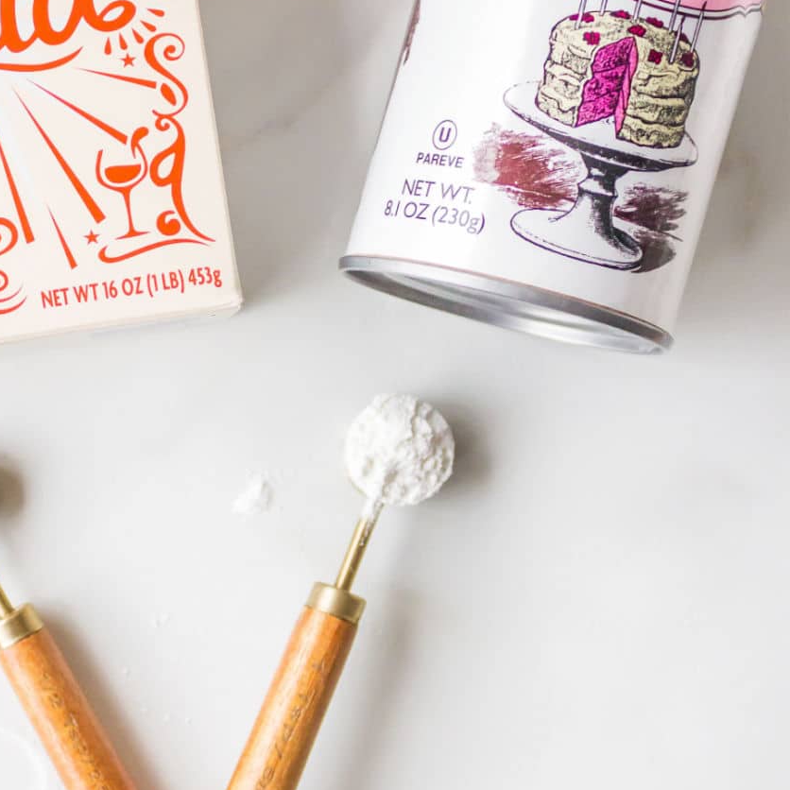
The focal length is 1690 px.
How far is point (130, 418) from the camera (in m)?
0.353
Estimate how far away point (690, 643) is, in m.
0.357
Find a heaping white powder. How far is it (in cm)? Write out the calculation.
Pixel: (400, 452)
Edge pixels: (365, 507), (426, 403)
Size in pixels = sqrt((426 - 365)^2 + (507 - 403)^2) = 121 px
True size: about 2.4 cm
Depth = focal length * true size / size in pixels = 1690 * 2.4 / 121 = 33.5 cm
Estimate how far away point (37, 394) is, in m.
0.352
